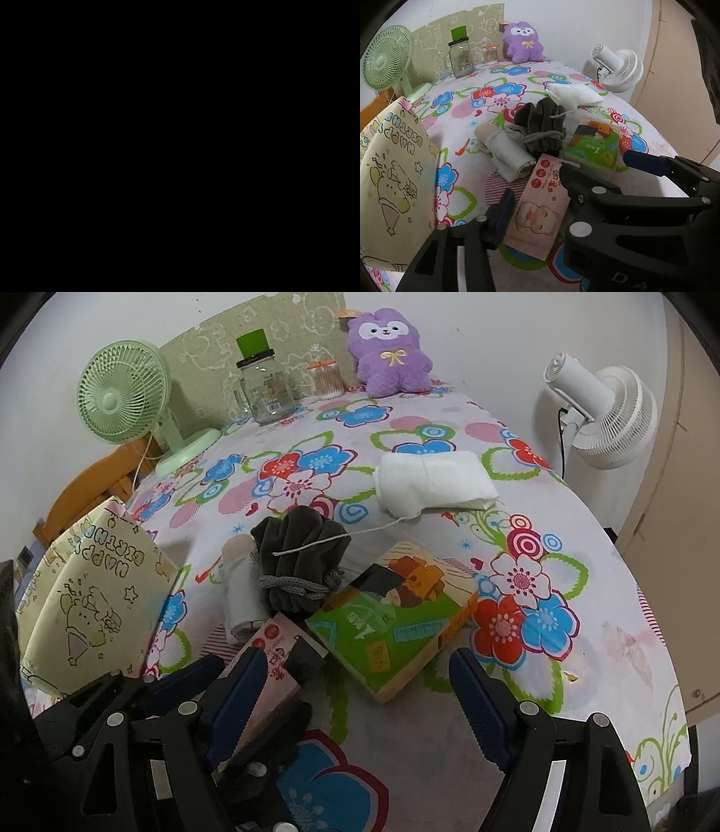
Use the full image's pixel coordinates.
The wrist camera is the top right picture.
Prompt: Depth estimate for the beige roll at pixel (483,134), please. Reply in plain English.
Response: Around 15.5 centimetres.

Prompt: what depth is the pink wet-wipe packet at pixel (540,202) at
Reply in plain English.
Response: The pink wet-wipe packet at pixel (540,202) sits about 11.1 centimetres away.

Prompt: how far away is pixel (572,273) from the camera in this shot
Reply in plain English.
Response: I'd say 8.3 centimetres.

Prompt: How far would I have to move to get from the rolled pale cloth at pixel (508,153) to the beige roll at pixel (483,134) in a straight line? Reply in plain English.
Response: Around 4.7 centimetres.

